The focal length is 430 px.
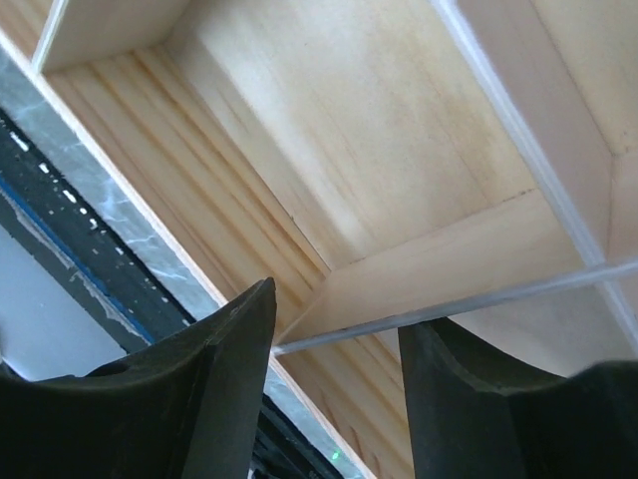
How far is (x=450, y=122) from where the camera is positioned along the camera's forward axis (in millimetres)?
121

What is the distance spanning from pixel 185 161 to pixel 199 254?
34 millimetres

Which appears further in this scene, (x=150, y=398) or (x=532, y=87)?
(x=532, y=87)

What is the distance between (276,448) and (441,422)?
0.271m

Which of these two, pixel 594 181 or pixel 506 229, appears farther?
pixel 506 229

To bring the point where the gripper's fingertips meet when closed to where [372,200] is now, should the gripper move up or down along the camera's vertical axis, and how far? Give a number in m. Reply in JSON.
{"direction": "up", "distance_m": 0.032}

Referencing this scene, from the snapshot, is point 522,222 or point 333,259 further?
point 333,259

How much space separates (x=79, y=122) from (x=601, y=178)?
0.482 feet

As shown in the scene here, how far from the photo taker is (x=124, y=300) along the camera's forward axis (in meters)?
0.315

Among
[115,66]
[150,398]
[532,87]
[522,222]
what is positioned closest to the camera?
[150,398]

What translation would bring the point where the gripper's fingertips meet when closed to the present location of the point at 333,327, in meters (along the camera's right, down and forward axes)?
(0.000, 0.009, -0.017)

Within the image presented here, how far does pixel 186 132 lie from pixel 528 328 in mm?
138

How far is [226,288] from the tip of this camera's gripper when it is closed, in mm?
36

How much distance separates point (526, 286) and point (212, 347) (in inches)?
2.62

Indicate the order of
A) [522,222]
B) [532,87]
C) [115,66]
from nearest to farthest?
[532,87]
[522,222]
[115,66]

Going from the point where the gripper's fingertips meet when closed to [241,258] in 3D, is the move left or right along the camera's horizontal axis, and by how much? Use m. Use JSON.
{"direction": "left", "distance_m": 0.032}

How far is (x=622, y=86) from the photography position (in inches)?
3.76

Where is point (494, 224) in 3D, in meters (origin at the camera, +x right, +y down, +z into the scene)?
(0.050, -0.004, 0.118)

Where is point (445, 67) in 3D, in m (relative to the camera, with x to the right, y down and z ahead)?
(0.034, -0.046, 0.114)

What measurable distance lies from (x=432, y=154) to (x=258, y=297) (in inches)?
2.64

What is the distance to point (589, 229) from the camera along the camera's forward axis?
0.257 ft

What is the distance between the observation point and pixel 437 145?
0.126m

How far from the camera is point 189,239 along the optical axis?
14.7 centimetres

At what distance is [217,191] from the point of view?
158 millimetres

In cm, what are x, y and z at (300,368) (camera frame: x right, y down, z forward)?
(-0.6, 4.4, 15.0)

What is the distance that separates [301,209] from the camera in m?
0.167

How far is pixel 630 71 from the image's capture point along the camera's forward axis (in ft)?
0.306
